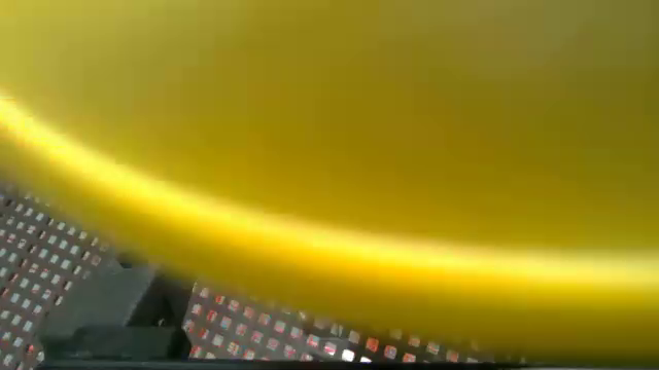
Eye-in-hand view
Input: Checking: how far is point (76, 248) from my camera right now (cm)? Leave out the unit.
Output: 24.7
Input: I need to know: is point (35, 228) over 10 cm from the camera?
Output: Yes.
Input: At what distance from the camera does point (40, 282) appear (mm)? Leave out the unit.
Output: 240
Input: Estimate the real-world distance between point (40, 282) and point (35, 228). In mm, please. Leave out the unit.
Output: 44
